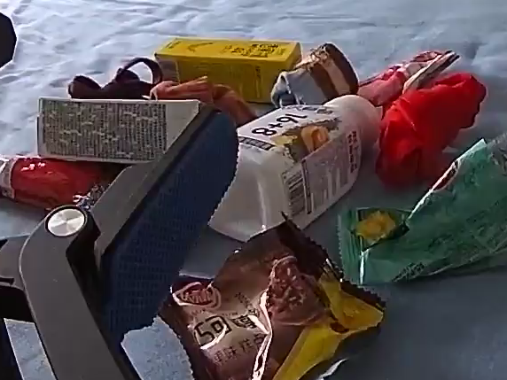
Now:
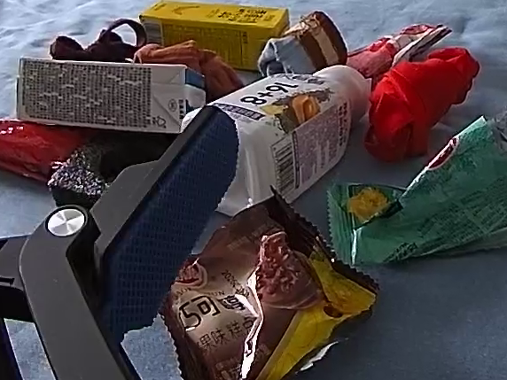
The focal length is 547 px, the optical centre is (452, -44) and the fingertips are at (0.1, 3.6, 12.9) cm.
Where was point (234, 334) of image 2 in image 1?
[245, 350]
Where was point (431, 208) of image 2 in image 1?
[437, 229]
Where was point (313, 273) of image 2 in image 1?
[321, 293]
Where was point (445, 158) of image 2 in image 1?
[448, 179]
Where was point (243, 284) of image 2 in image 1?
[254, 304]
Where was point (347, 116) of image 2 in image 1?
[357, 144]
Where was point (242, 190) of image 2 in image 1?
[255, 216]
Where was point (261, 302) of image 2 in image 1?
[271, 320]
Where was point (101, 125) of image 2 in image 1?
[119, 160]
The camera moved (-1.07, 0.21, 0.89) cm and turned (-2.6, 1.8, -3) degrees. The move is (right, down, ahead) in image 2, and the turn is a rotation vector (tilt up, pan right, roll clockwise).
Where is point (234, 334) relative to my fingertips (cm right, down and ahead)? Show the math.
Same point in image 1: (245, 350)
Lens distortion: too large to triangulate
Estimated depth ≈ 13.3 cm
Right of the camera ≈ -7.0 cm
Down from the camera ≈ 12.1 cm
Offset = (right, down, depth) - fingertips = (-7.0, 12.1, 13.3) - (0.1, 3.6, 12.9) = (-7.1, 8.5, 0.4) cm
Between the fingers? no
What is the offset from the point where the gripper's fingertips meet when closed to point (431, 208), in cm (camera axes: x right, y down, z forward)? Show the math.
Same point in image 1: (437, 229)
Lens distortion: significant, but it mostly cancels in the depth
Without the rotation = (437, 229) rotated by (2.6, -1.8, 3) degrees = (407, 198)
Parallax in x = 407 - 431 = -24 px
Pixels from centre = 407 - 452 = -45 px
Depth = (focal length × move right - pixels from centre × move ahead) / parallax = (547 × (-1.07) - (-45) × 0.89) / (-24) = (-585.29 - (-40.05)) / (-24) = -545.24 / (-24) = 22.7 cm
Right of the camera ≈ -0.9 cm
Down from the camera ≈ 11.3 cm
Offset = (right, down, depth) - fingertips = (-0.9, 11.3, 22.7) - (0.1, 3.6, 12.9) = (-1.0, 7.7, 9.8) cm
Between the fingers? no
